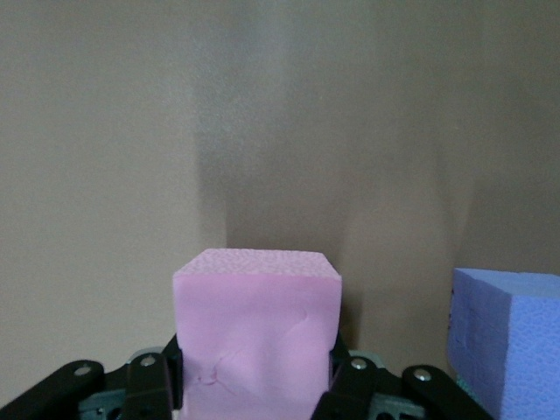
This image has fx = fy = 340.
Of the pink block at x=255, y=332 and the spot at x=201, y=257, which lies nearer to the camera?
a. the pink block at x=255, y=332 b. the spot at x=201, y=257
a
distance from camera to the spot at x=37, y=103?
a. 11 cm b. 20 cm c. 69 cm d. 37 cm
b
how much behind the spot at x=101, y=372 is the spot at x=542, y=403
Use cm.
4 cm.
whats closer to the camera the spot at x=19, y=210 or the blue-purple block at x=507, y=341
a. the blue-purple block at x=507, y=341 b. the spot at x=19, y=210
a
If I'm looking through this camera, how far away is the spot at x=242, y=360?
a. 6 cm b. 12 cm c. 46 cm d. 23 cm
b
